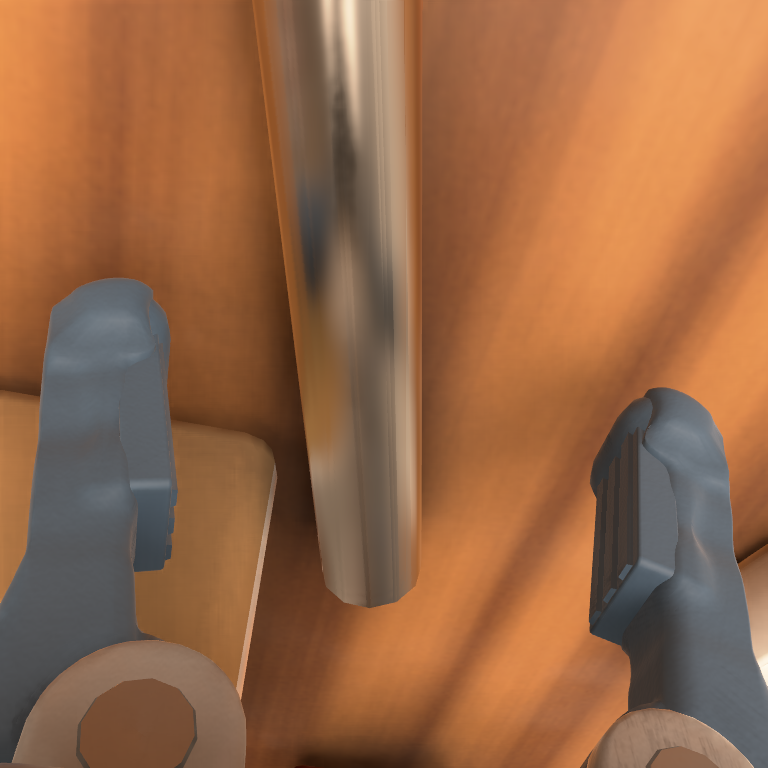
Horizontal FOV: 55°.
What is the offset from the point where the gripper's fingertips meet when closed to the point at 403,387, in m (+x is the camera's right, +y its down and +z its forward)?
(0.001, 0.000, 0.001)

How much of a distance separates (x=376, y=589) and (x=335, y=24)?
0.346 feet

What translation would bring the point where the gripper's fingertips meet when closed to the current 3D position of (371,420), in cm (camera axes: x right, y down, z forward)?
(-0.4, 0.6, 0.1)

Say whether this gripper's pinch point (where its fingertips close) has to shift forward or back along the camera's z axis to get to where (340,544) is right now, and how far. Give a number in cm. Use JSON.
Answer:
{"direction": "forward", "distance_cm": 2.1}

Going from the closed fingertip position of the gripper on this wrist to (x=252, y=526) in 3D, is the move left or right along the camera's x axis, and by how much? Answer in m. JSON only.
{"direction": "left", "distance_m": 0.025}

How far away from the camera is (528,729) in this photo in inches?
8.84

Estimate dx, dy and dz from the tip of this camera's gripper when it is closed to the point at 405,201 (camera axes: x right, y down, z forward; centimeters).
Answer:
(0.1, -2.6, -1.8)

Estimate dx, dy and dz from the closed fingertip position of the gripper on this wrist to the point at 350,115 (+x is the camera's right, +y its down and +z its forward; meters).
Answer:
(-0.006, -0.035, -0.029)

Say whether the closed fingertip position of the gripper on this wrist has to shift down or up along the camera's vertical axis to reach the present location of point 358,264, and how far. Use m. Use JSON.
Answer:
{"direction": "up", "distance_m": 0.018}

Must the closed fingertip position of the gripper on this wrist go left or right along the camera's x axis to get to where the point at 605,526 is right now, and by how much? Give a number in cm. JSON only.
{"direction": "right", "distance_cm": 3.2}

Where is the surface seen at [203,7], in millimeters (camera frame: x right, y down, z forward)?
(-26, -54, 106)

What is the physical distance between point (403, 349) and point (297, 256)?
0.076 ft

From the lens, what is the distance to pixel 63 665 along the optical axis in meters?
0.066

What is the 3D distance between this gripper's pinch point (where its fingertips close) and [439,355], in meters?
0.022

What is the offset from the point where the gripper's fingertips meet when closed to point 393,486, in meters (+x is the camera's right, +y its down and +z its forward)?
(0.000, 0.018, 0.011)

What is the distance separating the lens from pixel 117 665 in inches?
2.54

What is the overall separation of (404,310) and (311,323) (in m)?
0.015

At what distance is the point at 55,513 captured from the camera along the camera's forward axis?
0.256 ft

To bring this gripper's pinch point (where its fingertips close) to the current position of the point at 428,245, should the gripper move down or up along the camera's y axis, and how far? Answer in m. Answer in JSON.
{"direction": "up", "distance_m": 0.025}

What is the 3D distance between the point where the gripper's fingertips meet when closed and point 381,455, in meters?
0.014
